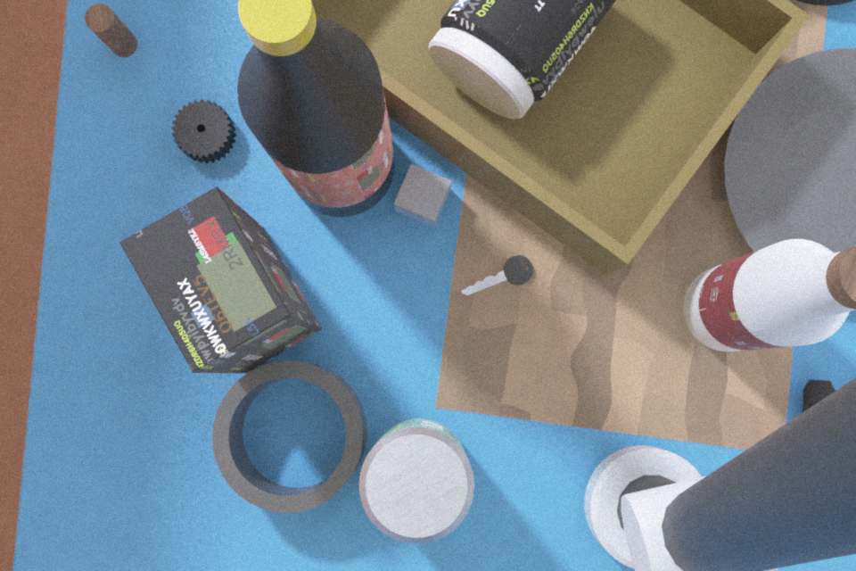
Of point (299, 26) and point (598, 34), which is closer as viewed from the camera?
point (299, 26)

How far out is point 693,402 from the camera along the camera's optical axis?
2.255ft

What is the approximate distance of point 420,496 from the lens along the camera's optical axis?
56.3cm

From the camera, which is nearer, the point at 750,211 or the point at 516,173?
the point at 516,173

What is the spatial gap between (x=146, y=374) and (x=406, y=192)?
22.1 centimetres

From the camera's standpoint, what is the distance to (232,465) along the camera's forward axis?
2.093ft

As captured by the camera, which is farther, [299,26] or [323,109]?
[323,109]

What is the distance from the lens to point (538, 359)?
691mm

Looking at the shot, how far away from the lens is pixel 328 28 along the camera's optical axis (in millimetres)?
491

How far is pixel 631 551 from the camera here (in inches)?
22.07

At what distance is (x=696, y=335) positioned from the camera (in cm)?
68.3

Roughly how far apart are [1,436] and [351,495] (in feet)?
1.525

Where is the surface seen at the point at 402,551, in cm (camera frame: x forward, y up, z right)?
(68.0, -18.3, -1.7)

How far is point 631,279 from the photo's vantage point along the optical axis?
0.695 meters

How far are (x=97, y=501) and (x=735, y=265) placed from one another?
17.80 inches

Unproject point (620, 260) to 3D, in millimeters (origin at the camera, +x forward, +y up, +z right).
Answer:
(627, 16, 122)

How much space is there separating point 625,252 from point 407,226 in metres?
0.160
